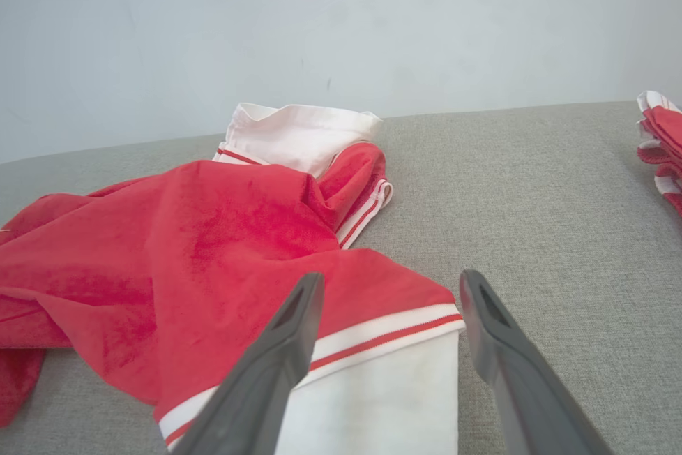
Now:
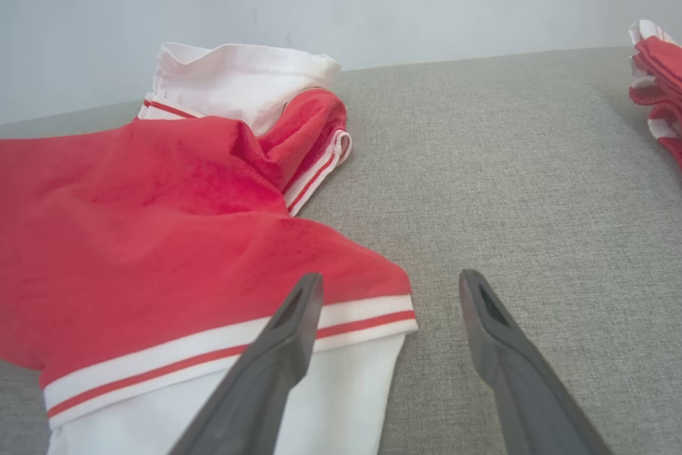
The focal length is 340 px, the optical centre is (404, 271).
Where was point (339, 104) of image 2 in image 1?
[380, 155]
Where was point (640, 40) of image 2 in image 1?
[647, 108]
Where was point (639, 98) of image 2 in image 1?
[646, 157]
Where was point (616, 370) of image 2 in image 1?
[619, 399]
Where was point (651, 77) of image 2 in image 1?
[656, 141]
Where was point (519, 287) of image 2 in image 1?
[536, 323]
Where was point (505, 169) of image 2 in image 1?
[525, 218]
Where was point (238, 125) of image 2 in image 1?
[307, 177]
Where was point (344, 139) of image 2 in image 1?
[387, 188]
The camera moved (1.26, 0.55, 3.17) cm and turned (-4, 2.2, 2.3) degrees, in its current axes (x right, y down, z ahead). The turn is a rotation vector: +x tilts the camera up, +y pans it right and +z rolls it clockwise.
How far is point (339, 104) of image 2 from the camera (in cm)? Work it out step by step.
In image 1: (380, 155)
Lens distortion: small
With the camera's turn undone = (380, 155) rotated by (4, -2.2, -2.3) degrees = (361, 129)
Disparity in y = 129 - 104 = 25 px
Pixels from centre = 129 - 271 = -142 px
Depth = (focal length × move down - pixels from centre × move ahead) / disparity = (340 × 0.55 - (-142) × 3.17) / 25 = (187 - (-450.14)) / 25 = 637.14 / 25 = 25.5 cm
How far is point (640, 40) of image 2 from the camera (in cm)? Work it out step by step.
In image 1: (647, 108)
Lens distortion: too large to triangulate
Depth ≈ 22.3 cm
